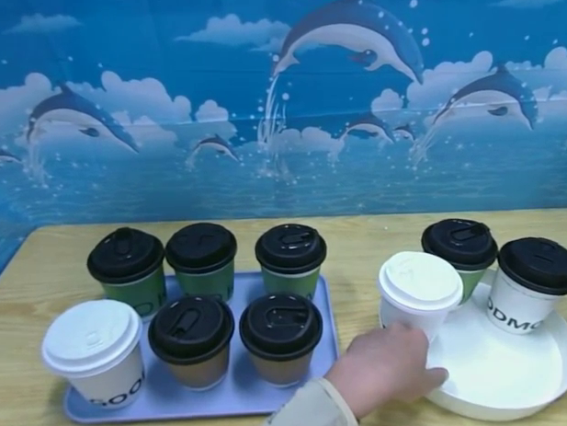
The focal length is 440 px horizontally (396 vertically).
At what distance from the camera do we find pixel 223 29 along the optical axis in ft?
1.70

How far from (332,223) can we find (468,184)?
0.24 m

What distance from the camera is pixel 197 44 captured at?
1.733 ft

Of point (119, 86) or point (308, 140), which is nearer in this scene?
point (119, 86)

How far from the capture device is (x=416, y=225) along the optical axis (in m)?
0.76

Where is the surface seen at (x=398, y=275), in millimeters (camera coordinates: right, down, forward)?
(126, 75, 478)

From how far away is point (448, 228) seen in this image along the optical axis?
1.745 feet

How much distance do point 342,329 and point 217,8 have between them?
0.46 meters

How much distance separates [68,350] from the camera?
42.3 centimetres

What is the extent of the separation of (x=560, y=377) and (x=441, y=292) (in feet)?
0.60

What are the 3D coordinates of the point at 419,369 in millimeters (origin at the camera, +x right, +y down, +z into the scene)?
(126, 160, 412)

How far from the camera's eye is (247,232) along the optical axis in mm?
741

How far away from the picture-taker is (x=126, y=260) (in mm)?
533

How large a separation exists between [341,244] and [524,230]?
0.31 meters

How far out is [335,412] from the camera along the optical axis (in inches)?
13.81

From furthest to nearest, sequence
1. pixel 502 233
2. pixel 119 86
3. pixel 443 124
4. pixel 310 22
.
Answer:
pixel 502 233 > pixel 443 124 > pixel 119 86 > pixel 310 22

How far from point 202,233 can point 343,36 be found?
1.064 ft

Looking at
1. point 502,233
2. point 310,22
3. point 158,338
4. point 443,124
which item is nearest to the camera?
point 158,338

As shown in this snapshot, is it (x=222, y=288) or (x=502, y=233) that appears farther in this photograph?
(x=502, y=233)

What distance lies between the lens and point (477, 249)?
0.51m

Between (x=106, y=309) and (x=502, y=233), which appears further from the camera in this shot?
(x=502, y=233)

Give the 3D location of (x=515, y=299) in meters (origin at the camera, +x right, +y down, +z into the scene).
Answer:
(0.268, 0.110, 0.503)

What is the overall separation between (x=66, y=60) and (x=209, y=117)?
0.20 m
